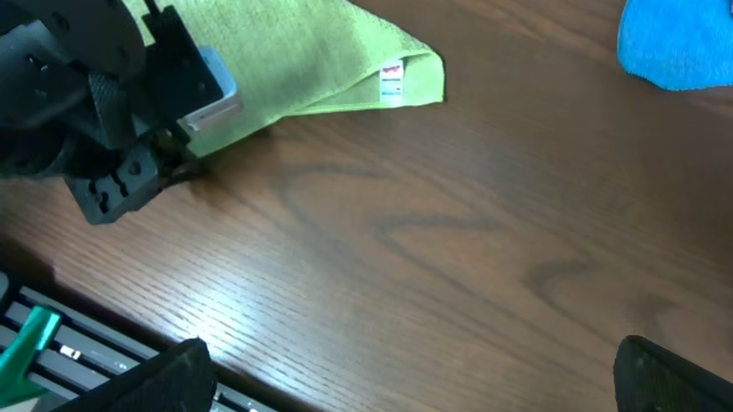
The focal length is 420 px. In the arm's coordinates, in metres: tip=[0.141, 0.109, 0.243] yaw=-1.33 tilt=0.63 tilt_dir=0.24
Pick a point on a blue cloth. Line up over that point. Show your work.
Blue cloth: pixel (691, 46)
Spot straight below the gripper: (409, 321)
Offset right in the picture ~ 0.257 m
Offset up in the picture ~ 0.245 m
Picture right, in the arm's axes = (cos(yaw), sin(yaw)) = (cos(-1.33), sin(-1.33)) = (0.238, -0.971)
Picture up, in the arm's axes = (-sin(yaw), cos(yaw)) = (0.971, 0.238)
Move = offset right * picture right + offset up * picture up = 0.257 * (0.238, -0.971) + 0.245 * (0.971, 0.238) = (0.299, -0.191) m
Goal = tip + move = (0.141, 0.109) + (0.299, -0.191) = (0.440, -0.082) m
Length of the move = sqrt(0.299**2 + (-0.191)**2) = 0.355 m
Lined up to begin with (within 0.02 m)? 0.355 >= 0.02, so no
